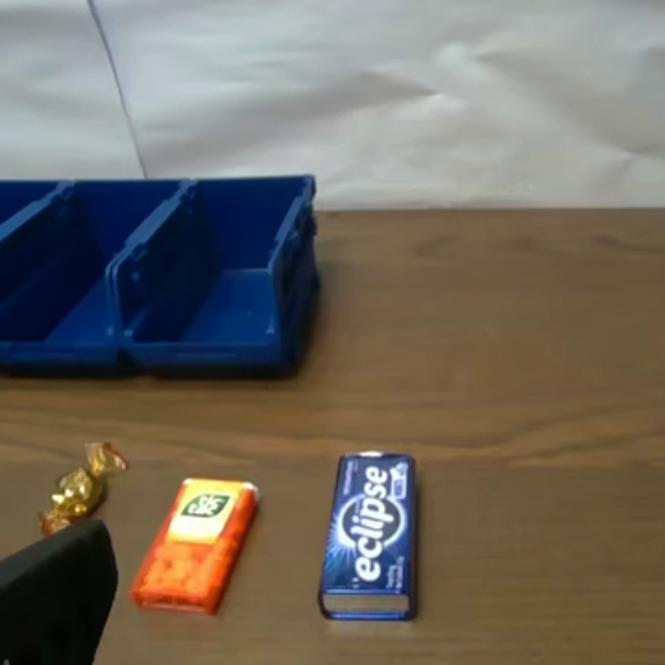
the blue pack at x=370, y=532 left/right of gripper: left
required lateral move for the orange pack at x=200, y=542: left
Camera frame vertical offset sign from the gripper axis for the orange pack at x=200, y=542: down
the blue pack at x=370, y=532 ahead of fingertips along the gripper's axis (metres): 0.121
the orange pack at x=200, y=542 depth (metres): 0.276
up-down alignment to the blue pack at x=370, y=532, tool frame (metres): 0.128 down
